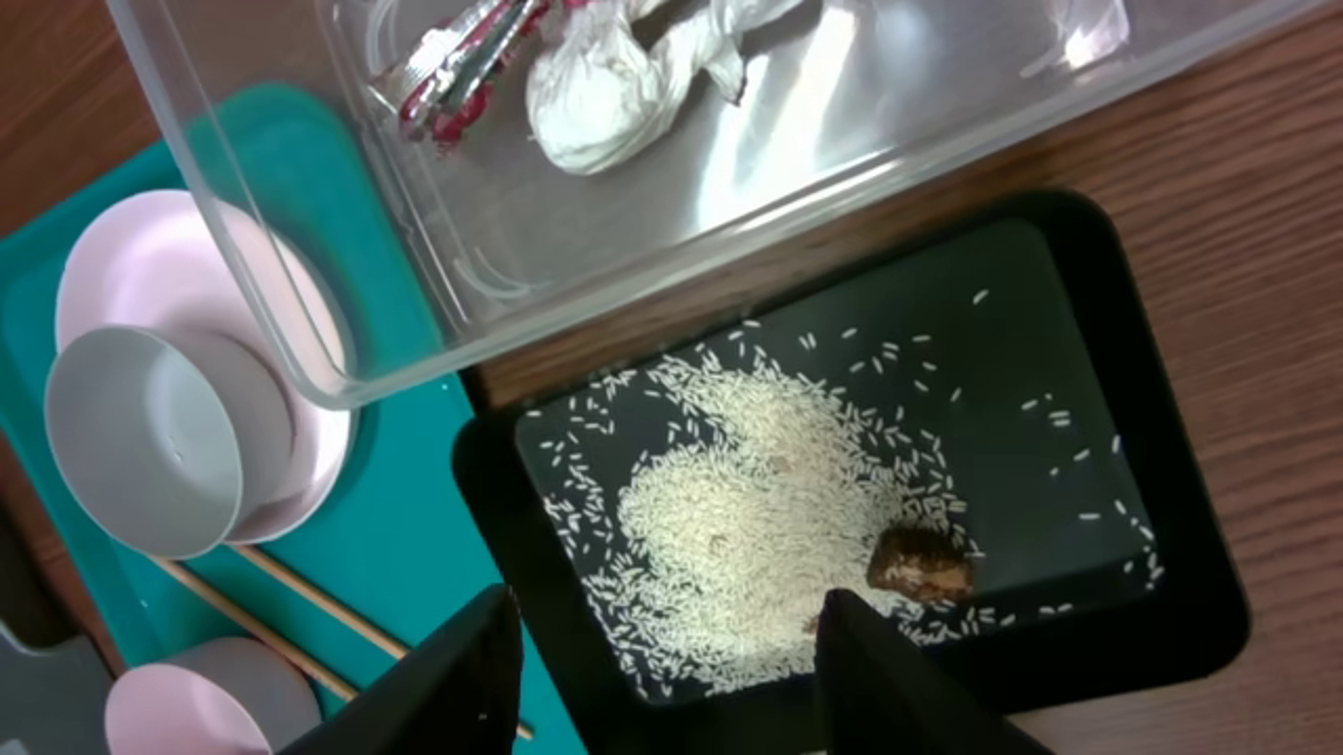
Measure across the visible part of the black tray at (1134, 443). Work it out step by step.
Real size ≈ 27.4 cm
Edges: (536, 639), (1177, 412)
Size in the image = √((1177 - 536)² + (639 - 412)²) = 680 px
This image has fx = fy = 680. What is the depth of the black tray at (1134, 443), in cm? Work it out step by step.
Depth = focal length × real size / size in the image = 680 × 27.4 / 680 = 27.4 cm
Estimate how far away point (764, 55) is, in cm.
26.9
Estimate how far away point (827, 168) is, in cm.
27.2
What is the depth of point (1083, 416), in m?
0.267
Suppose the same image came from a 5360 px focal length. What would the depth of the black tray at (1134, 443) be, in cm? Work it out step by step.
Depth = focal length × real size / size in the image = 5360 × 27.4 / 680 = 216.0 cm
